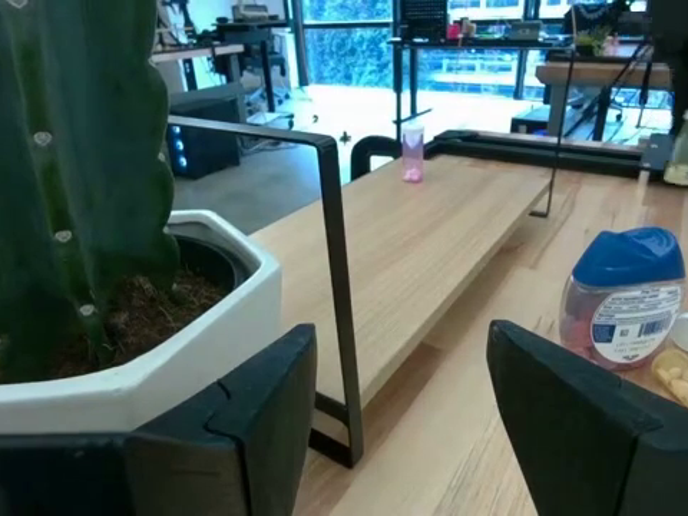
### Which side of the ribbed cactus is the inner side, facing the pink bottle near (413, 129), in the image, left or right?
[A] left
[B] right
B

### If the image were wrongly displayed as its mirror image, which way would one look from the pink bottle near (413, 129) to find the ribbed cactus, left or right?
[A] right
[B] left
A

### Using a heat-style depth colormap where near is light and far is dark, would the pink bottle near (413, 129) or the ribbed cactus be the lighter patch? Select the ribbed cactus or the pink bottle near (413, 129).
[A] the pink bottle
[B] the ribbed cactus
B

